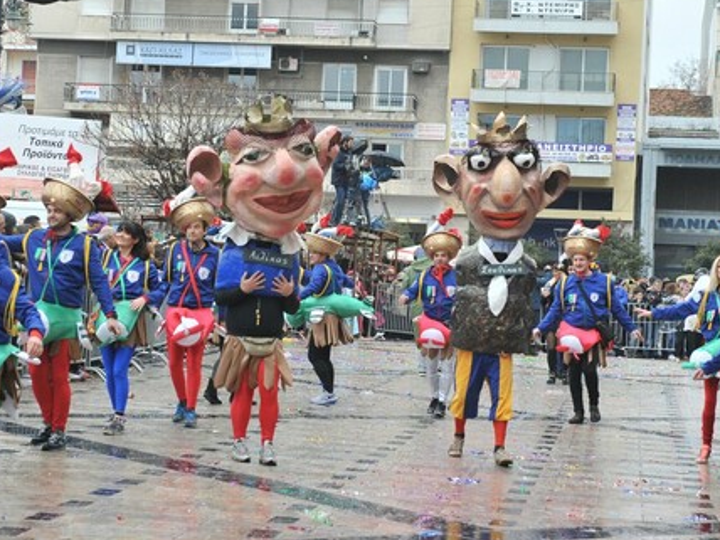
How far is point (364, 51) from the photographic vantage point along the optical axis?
48.3m

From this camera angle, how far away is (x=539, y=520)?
28.1 feet

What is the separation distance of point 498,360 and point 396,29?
3829 centimetres

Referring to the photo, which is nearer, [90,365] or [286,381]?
[286,381]

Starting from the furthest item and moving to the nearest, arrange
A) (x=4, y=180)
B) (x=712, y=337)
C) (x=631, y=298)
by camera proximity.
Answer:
1. (x=631, y=298)
2. (x=4, y=180)
3. (x=712, y=337)

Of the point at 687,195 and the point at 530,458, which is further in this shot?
the point at 687,195

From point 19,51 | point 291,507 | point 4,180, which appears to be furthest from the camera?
point 19,51

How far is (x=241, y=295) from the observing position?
32.6ft

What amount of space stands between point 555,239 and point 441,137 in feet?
17.6

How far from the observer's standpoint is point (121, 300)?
496 inches

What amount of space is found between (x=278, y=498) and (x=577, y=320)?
6321 millimetres

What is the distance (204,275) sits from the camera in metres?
12.7

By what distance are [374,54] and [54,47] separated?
11377 mm

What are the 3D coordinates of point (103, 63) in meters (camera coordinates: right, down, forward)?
(-9.02, -7.28, 49.65)

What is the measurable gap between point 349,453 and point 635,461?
8.23 feet

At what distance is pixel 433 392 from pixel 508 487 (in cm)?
484

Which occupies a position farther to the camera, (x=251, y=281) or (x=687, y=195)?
(x=687, y=195)

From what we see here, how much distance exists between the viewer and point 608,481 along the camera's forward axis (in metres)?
10.5

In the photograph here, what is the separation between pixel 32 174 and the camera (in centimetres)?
2303

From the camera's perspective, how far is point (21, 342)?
14.2 m

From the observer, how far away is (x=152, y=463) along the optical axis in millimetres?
10025

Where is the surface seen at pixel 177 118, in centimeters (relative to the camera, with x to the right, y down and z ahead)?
(-458, -380, 3545)

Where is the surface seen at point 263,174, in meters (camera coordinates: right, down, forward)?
(-0.68, -0.67, 9.91)
